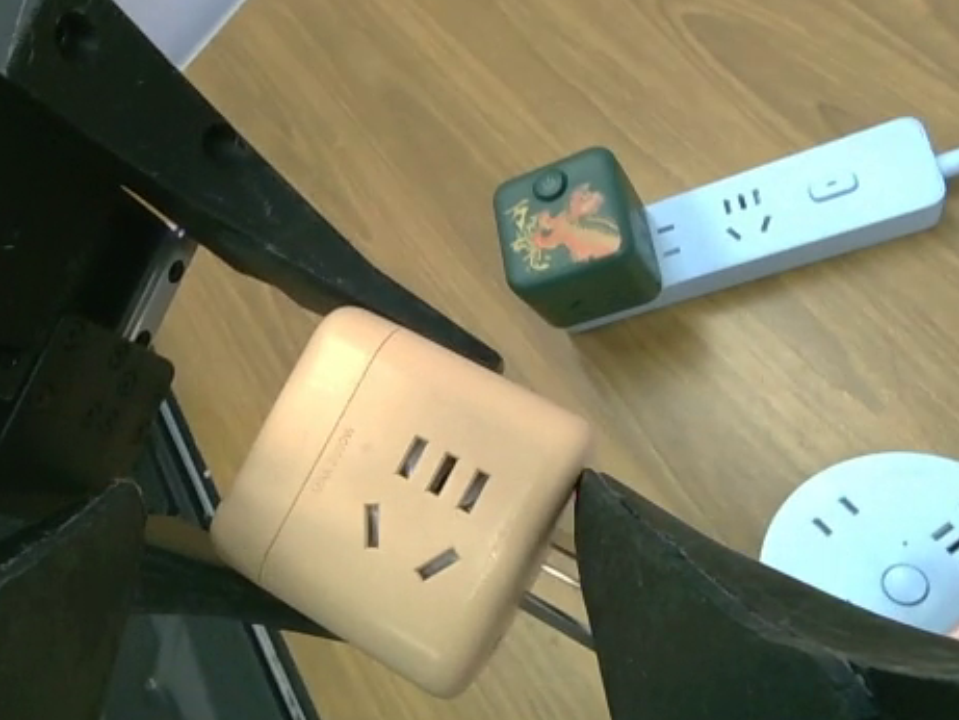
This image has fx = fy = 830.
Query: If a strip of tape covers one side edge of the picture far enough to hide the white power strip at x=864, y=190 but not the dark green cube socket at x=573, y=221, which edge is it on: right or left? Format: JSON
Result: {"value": "right"}
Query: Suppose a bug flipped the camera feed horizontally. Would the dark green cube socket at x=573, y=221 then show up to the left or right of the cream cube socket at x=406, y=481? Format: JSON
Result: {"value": "left"}
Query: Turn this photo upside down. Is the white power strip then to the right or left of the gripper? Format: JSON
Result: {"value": "left"}
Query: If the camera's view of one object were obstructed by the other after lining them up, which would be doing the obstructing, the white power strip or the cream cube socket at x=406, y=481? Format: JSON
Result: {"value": "the cream cube socket"}
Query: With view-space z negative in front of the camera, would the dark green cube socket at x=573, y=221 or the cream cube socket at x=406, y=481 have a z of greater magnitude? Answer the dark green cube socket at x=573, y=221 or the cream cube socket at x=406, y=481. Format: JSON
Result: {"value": "the dark green cube socket"}
